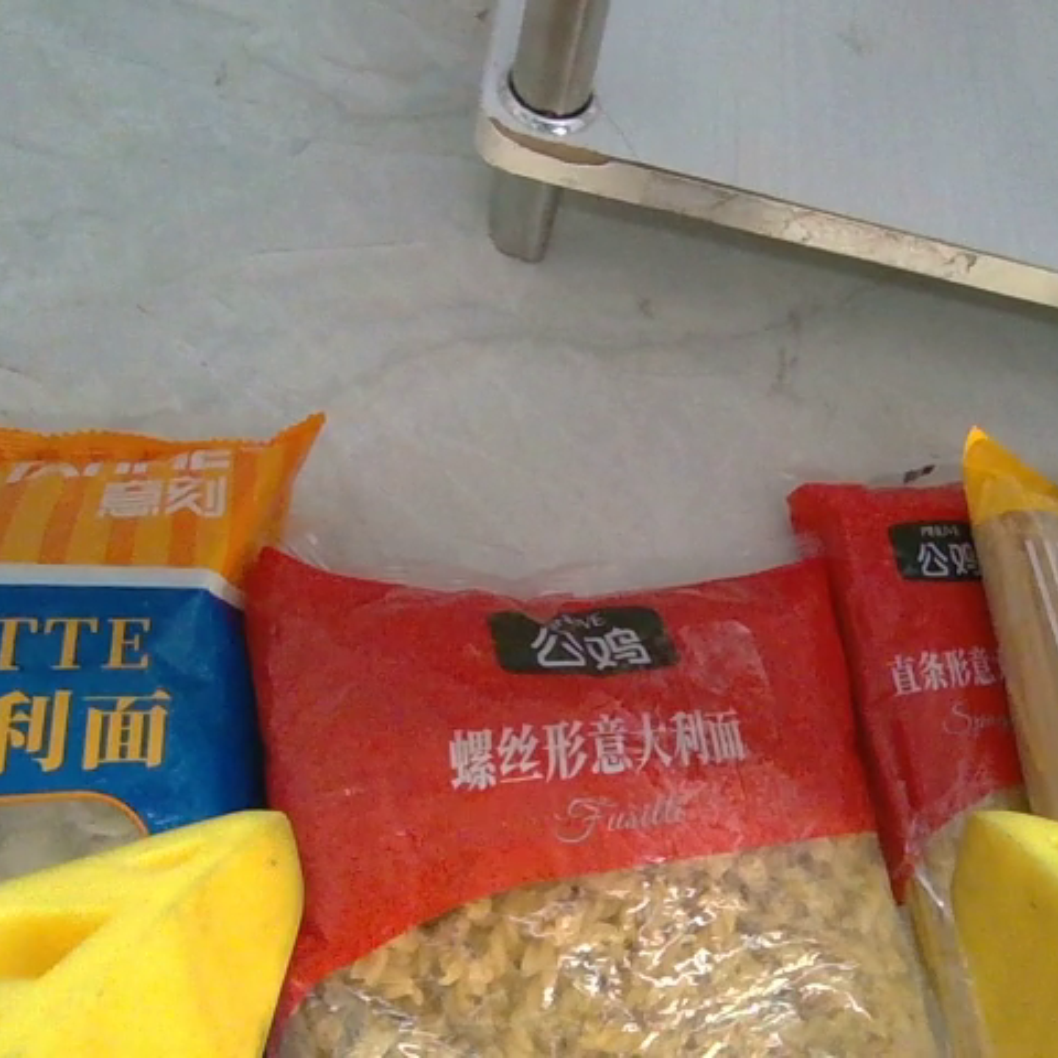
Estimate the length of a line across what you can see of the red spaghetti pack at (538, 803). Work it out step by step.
Actual size ≈ 15.2 cm
Endpoints: (275, 805), (868, 801)
Size in the image = √((868 − 275)² + (805 − 801)²) = 593 px
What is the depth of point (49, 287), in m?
0.270
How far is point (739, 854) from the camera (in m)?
0.212
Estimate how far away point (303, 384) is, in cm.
28.0
